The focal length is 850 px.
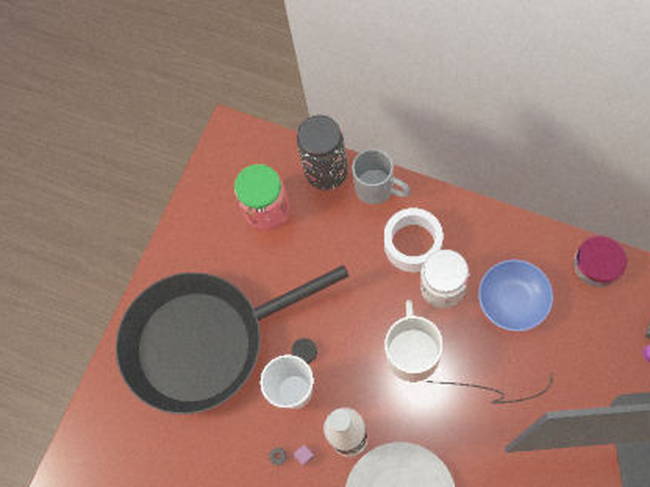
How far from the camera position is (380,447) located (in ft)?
4.464

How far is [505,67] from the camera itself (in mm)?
1679

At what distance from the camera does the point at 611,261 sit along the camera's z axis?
1407mm

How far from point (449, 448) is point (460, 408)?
6.9 cm

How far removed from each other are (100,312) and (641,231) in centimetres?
141.5

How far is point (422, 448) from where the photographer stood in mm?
1354

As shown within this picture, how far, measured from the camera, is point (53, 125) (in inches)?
97.27

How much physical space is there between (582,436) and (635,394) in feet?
1.151

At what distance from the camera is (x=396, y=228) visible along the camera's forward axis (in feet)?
4.844

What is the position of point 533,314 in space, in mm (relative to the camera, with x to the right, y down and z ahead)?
(353, 120, 1416)

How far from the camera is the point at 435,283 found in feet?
4.454

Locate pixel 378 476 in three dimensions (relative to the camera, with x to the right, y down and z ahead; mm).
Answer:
(87, 376, 1357)

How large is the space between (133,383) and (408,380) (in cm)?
45.1

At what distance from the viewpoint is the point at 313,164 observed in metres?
1.428

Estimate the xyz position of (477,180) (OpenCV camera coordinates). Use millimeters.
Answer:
(401, -166, 2219)

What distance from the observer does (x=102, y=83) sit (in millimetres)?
2503
